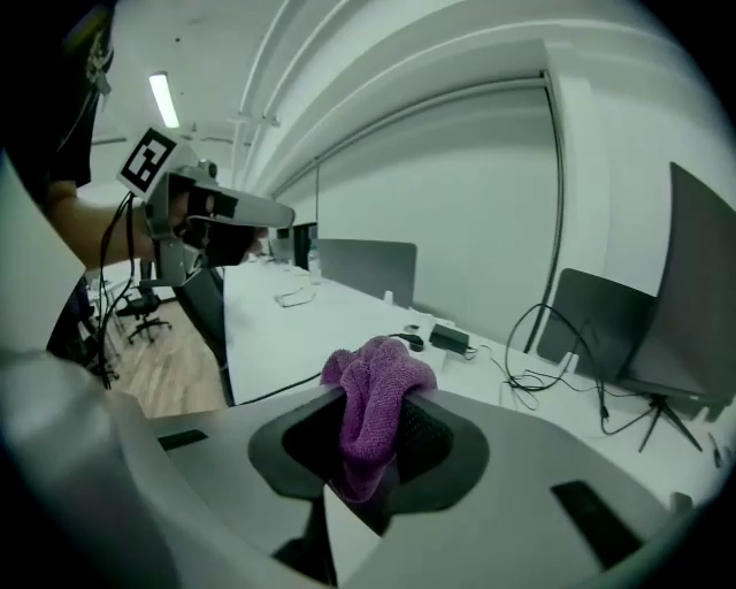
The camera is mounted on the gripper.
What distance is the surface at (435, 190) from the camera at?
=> The surface at (435, 190) sits about 73.2 centimeters away.
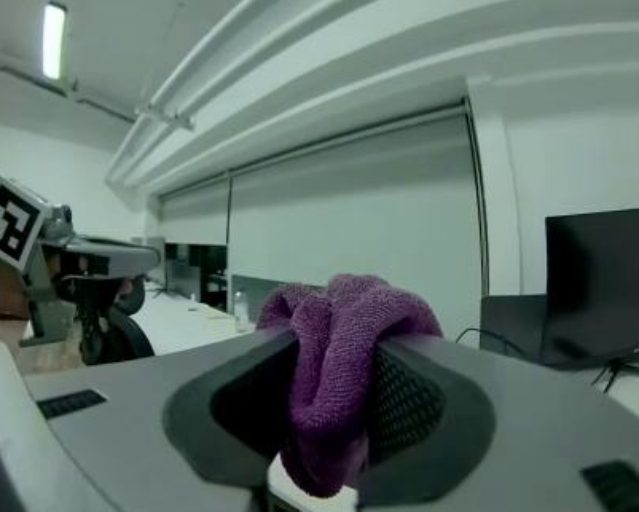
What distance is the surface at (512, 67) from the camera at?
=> The surface at (512, 67) sits about 54.8 centimeters away.
